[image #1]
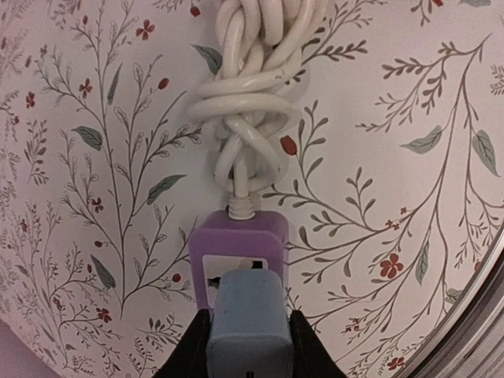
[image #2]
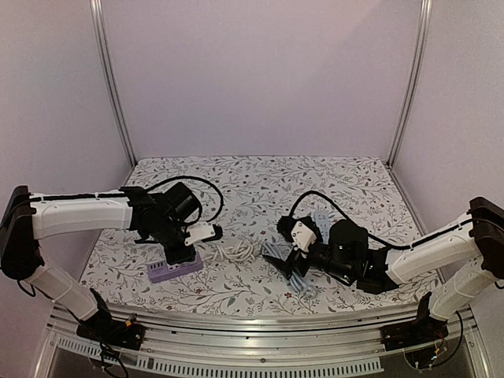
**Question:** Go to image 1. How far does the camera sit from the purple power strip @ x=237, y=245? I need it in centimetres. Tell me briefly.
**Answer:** Roughly 12.7 cm from the viewpoint.

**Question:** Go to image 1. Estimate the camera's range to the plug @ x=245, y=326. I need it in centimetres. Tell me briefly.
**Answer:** 7.4 cm from the camera.

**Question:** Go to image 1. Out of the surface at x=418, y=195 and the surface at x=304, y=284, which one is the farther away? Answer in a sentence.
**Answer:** The surface at x=304, y=284 is further away.

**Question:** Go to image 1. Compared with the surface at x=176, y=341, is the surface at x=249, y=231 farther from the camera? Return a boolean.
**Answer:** False

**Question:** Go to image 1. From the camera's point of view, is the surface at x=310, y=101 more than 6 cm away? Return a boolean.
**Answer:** True

